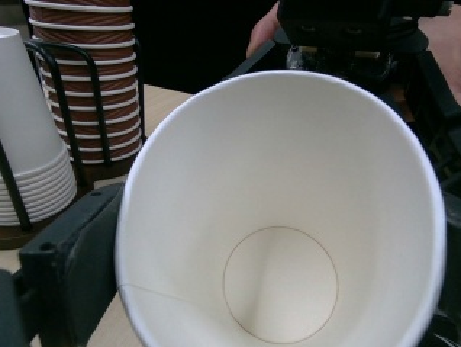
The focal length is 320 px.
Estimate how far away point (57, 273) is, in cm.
5.8
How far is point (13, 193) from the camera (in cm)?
22.1
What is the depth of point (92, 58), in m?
0.26
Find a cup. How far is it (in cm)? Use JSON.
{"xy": [279, 218], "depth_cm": 12.7}
